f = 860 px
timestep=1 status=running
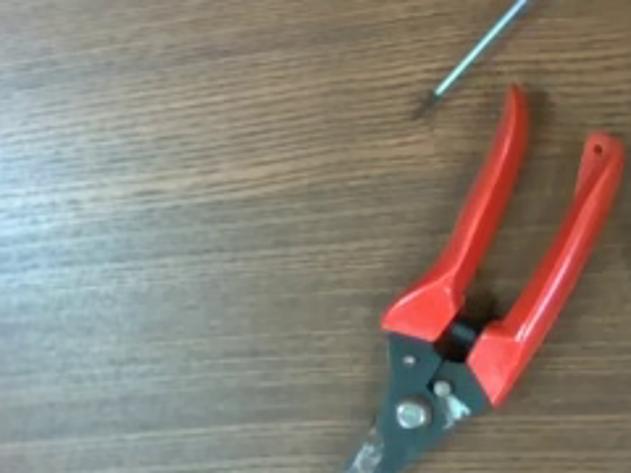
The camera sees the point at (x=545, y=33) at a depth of 29 centimetres.
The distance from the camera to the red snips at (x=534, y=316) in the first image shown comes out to 28 centimetres.
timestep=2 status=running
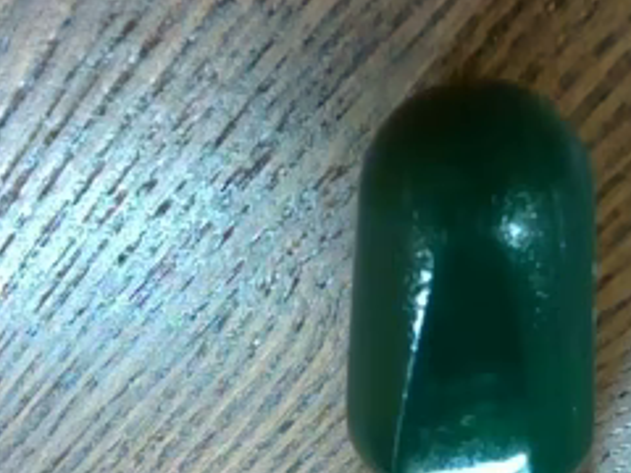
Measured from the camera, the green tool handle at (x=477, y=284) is 6 centimetres away.
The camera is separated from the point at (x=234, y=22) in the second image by 7 centimetres.
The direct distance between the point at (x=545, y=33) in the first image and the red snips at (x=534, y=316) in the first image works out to 10 centimetres.
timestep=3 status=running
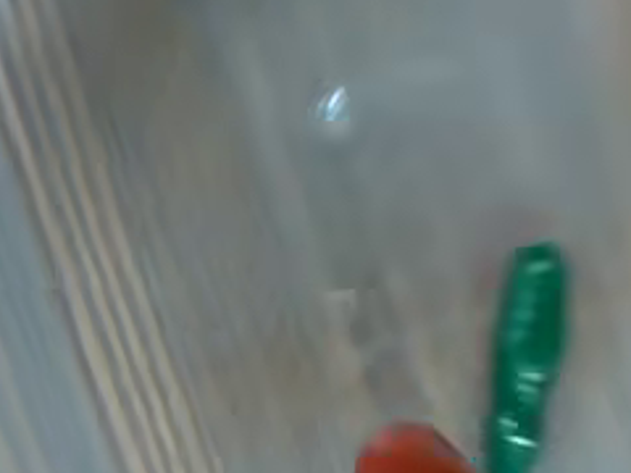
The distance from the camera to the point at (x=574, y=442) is 23 centimetres.
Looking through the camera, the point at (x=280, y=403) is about 24 centimetres away.
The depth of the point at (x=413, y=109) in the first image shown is 30 centimetres.
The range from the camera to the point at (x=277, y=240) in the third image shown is 23 centimetres.
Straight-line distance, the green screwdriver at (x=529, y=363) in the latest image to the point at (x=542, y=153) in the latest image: 6 centimetres.
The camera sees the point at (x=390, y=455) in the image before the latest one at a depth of 6 centimetres.
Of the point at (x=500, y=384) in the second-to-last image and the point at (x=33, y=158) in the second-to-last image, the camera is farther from the point at (x=33, y=158) in the second-to-last image.
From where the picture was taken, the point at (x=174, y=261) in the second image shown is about 8 centimetres away.
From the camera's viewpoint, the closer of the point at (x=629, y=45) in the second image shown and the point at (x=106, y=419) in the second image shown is the point at (x=629, y=45) in the second image shown.
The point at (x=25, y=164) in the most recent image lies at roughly 23 centimetres from the camera.
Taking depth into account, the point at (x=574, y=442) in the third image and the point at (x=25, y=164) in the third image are 16 centimetres apart.
